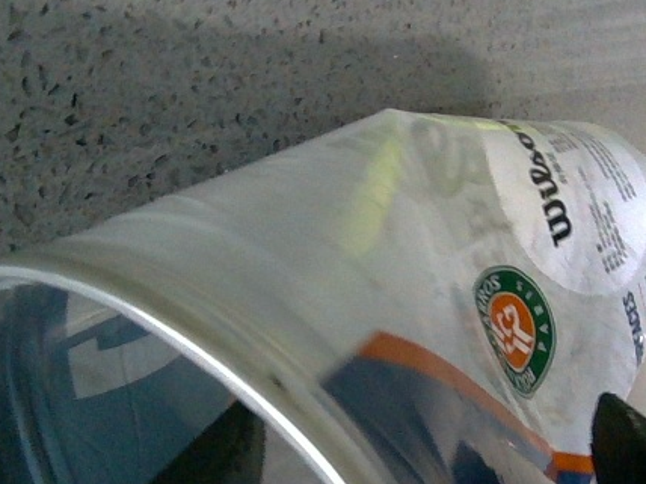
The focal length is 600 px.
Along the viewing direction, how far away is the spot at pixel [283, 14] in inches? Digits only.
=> 5.4
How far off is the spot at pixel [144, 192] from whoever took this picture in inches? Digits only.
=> 4.3
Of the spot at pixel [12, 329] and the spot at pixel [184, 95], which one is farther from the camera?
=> spot at pixel [184, 95]
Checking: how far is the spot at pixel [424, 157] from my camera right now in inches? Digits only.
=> 5.0
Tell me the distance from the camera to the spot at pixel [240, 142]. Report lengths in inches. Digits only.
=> 5.0
